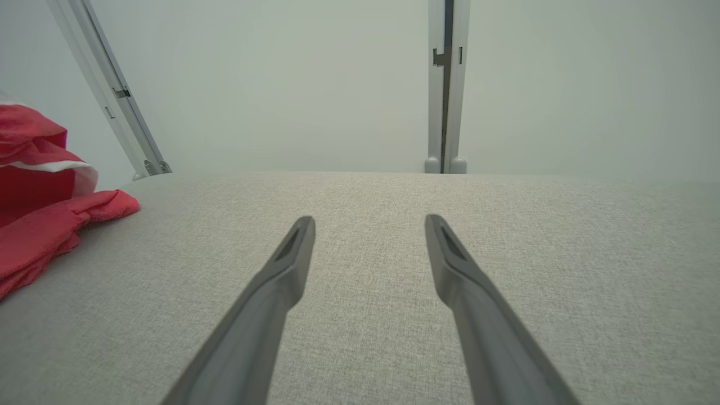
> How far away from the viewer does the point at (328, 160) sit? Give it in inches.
The camera is 33.3in from the point at (328, 160).
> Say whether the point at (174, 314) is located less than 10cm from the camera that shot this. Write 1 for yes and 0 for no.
0
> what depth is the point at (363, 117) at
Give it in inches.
Somewhere near 29.5in.
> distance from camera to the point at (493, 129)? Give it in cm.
It's 67.3cm away.
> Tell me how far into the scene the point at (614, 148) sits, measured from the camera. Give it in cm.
Roughly 61.8cm.
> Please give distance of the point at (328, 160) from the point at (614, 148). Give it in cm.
I get 71.5cm.
